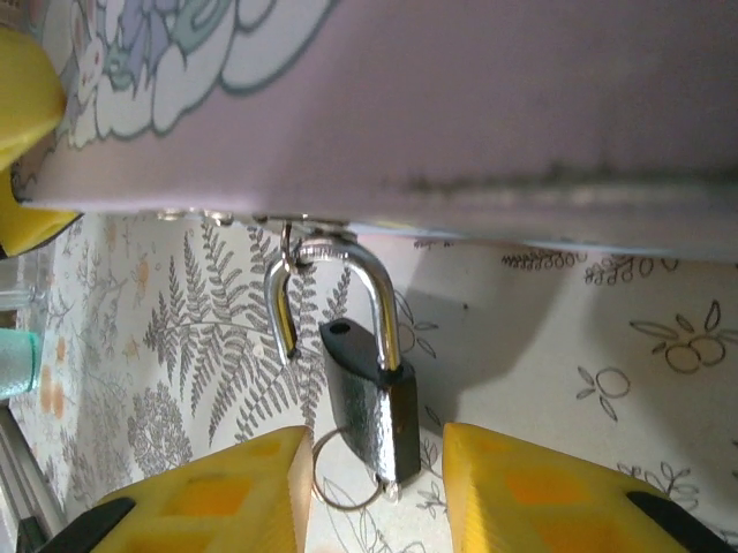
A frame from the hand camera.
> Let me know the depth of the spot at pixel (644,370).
8.2 cm.
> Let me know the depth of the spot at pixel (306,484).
8.7 cm.
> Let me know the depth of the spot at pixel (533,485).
7.3 cm.
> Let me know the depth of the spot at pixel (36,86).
8.3 cm.
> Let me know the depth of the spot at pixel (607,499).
6.2 cm.
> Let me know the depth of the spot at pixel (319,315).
14.4 cm.
